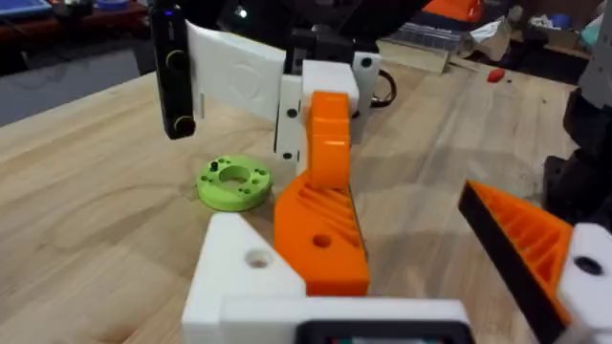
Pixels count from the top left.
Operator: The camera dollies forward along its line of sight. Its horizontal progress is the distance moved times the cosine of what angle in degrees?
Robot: 37
